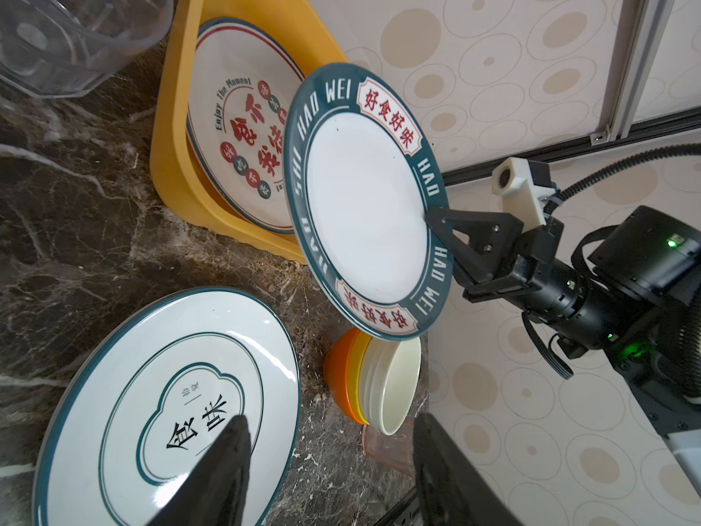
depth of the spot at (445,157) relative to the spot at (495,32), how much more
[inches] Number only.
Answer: 12.4
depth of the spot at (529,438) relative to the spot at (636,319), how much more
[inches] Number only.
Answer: 15.8
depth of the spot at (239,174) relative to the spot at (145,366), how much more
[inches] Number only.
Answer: 3.5
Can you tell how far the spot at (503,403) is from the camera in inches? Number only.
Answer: 28.7
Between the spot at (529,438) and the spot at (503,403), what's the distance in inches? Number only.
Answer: 3.1
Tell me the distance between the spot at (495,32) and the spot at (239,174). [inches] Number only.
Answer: 20.4
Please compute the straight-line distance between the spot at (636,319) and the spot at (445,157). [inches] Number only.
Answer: 25.1
